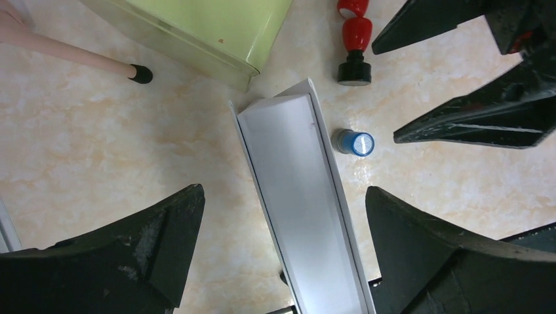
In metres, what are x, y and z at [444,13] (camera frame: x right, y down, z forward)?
(0.114, -0.101, 0.197)

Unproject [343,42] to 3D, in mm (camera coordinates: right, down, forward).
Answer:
(77, -146, 361)

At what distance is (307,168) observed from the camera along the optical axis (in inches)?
6.09

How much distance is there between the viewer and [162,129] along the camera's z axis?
0.342 meters

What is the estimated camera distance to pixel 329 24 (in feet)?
1.167

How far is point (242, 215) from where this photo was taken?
14.65 inches

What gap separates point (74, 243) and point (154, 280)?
31 mm

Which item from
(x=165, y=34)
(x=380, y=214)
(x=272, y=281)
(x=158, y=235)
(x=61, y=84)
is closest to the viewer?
(x=158, y=235)

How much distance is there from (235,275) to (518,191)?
17.63 inches

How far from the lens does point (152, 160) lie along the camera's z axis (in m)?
0.345

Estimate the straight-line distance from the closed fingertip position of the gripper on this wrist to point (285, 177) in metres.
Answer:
0.009

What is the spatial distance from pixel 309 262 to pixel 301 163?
60mm

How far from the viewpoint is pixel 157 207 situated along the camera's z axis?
109 millimetres

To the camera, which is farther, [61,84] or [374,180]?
[374,180]

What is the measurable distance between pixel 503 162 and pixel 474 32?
19.7 centimetres

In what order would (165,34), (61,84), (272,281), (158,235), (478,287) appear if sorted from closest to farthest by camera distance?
(478,287) → (158,235) → (165,34) → (61,84) → (272,281)

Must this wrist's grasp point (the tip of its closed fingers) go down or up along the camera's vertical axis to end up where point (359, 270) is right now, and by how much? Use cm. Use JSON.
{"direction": "down", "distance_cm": 5.0}

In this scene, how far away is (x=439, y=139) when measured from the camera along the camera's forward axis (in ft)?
0.608

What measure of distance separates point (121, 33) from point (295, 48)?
0.199m

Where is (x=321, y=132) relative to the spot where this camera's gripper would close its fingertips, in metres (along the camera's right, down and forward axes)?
(0.021, -0.033, 0.004)

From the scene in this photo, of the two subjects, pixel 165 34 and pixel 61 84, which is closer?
pixel 165 34

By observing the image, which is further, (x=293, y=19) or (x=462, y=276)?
(x=293, y=19)

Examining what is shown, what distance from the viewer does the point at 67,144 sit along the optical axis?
0.327 meters

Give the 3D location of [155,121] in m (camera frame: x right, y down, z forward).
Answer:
(-0.153, -0.043, 0.339)

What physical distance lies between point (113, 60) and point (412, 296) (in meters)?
0.311

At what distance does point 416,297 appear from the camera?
91 millimetres

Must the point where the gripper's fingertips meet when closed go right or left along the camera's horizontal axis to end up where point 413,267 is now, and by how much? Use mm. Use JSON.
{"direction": "right", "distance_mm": 43}
